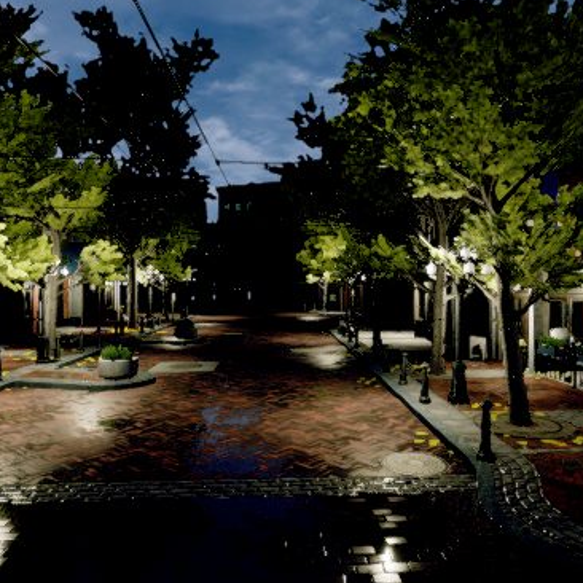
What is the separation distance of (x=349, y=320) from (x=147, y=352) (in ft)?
32.6

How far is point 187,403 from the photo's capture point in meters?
11.9

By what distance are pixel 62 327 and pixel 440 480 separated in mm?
28787

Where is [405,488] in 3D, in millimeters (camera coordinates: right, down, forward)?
(1549, 2639, 6842)

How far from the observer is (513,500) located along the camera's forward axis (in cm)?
629

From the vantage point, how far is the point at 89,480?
732cm

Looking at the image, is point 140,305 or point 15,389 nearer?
point 15,389

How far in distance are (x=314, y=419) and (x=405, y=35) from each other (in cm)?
725

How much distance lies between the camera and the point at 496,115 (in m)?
7.74

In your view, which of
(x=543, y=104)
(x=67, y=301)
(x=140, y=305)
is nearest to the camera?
(x=543, y=104)

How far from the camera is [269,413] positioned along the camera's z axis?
35.9 feet

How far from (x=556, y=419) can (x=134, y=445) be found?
783 centimetres

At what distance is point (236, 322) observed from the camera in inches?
1455

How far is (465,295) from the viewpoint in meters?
21.2

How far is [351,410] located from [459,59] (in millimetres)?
7209

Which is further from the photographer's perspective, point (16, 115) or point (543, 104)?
point (16, 115)

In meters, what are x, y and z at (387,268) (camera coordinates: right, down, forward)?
(2.91, -0.70, 15.06)

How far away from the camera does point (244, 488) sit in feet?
22.7

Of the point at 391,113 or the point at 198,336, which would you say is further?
the point at 198,336

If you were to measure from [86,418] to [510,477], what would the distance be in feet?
26.5

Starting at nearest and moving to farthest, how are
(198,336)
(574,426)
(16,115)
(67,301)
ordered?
1. (574,426)
2. (16,115)
3. (198,336)
4. (67,301)

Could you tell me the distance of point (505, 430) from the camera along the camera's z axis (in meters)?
8.95

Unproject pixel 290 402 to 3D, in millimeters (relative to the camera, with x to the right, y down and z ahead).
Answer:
(15, 2568, 11962)
